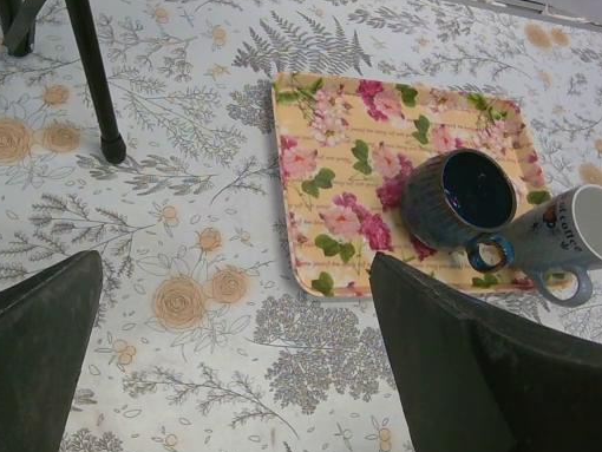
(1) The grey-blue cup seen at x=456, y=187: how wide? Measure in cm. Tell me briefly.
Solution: About 9.5 cm.
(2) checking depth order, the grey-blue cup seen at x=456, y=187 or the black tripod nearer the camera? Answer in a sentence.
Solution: The black tripod is in front.
